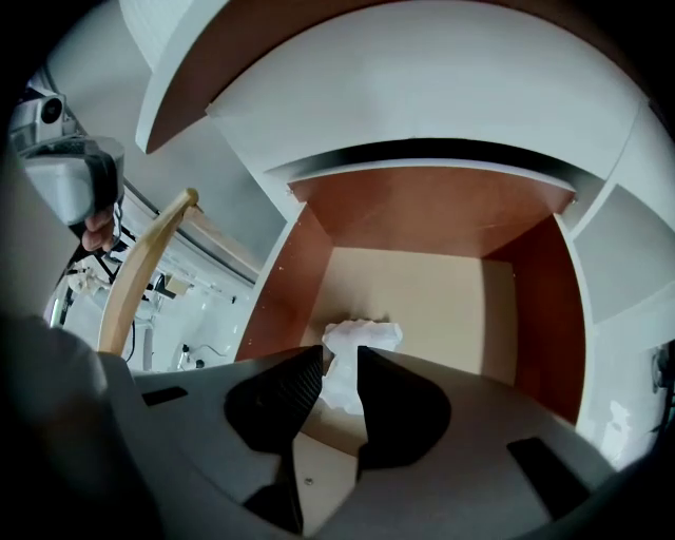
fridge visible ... 0
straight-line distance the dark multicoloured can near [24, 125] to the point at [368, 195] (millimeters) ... not in frame
estimated depth of the point at [231, 146] (millimeters) ... 106
the point at [475, 240] depth (millimeters) ... 155
